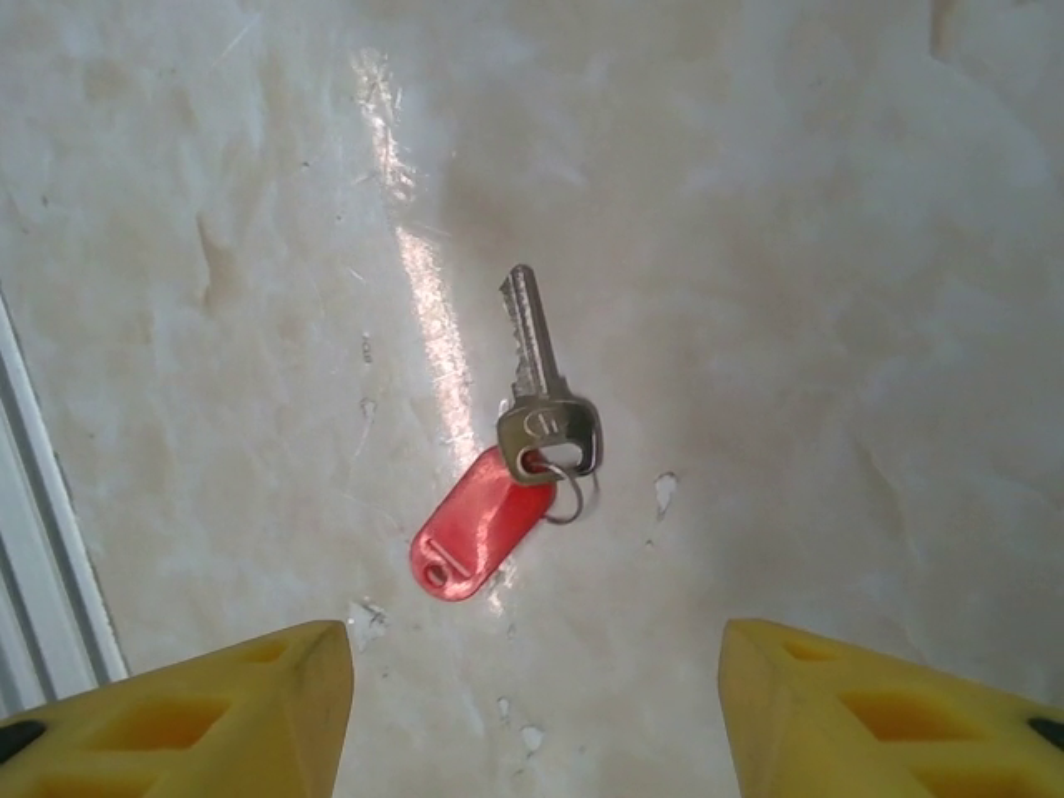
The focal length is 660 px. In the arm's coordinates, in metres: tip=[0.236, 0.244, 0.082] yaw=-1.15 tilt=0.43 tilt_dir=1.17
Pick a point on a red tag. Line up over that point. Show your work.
Red tag: at (474, 536)
Going straight down, the gripper lands at: (620, 508)
Offset right in the picture ≈ -0.038 m
Offset up in the picture ≈ -0.009 m
Picture right, in the arm's axes = (cos(yaw), sin(yaw)) = (cos(-1.15), sin(-1.15)) = (0.408, -0.913)
Picture up, in the arm's axes = (-sin(yaw), cos(yaw)) = (0.913, 0.408)
Move = offset right * picture right + offset up * picture up = -0.038 * (0.408, -0.913) + (-0.009) * (0.913, 0.408) = (-0.024, 0.031) m
New position = tip + move = (0.236, 0.244) + (-0.024, 0.031) = (0.212, 0.275) m
Length of the move = sqrt((-0.024)^2 + 0.031^2) = 0.039 m
Lined up before the move (within 0.02 m)? 0.039 >= 0.02, so no
